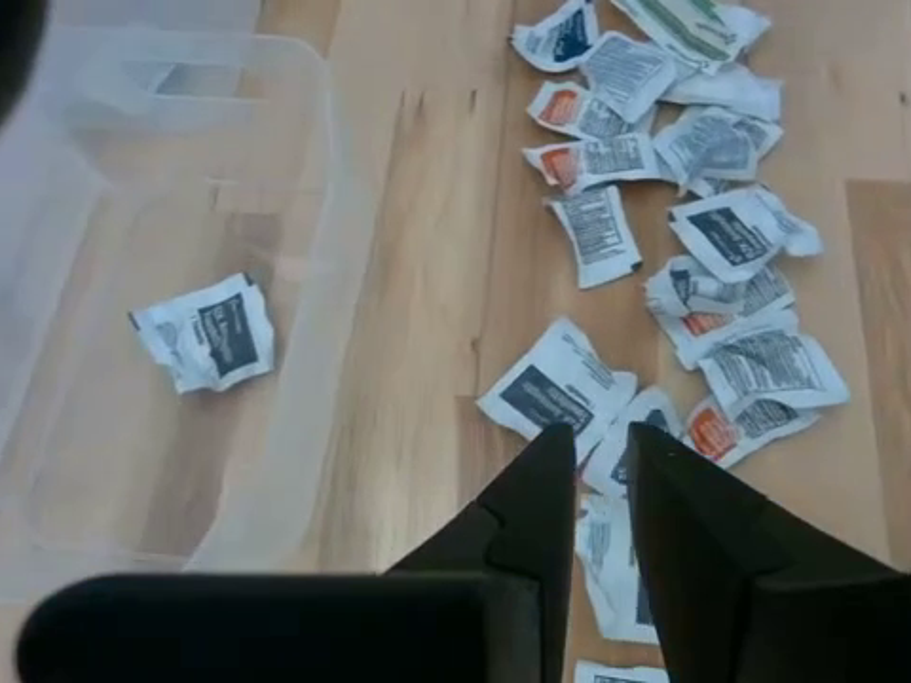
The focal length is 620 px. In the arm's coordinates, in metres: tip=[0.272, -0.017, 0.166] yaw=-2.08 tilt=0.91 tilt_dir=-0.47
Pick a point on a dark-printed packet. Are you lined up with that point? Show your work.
Dark-printed packet: at (553, 386)
Where the gripper would land if it went straight down: (597, 597)
Error right in the image: about -0.015 m
Error up in the image: about 0.080 m
Image right, in the arm's axes = (cos(yaw), sin(yaw)) = (cos(-2.08), sin(-2.08)) = (-0.487, -0.873)
Image up, in the arm's axes = (-sin(yaw), cos(yaw)) = (0.873, -0.487)
Move = error right * image right + error up * image up = -0.015 * (-0.487, -0.873) + 0.080 * (0.873, -0.487) = (0.077, -0.026) m
Target = tip + move = (0.272, -0.017) + (0.077, -0.026) = (0.349, -0.043) m
Distance to move = sqrt(0.077^2 + (-0.026)^2) = 0.081 m
Lined up (within 0.02 m)? 0.081 >= 0.02, so no
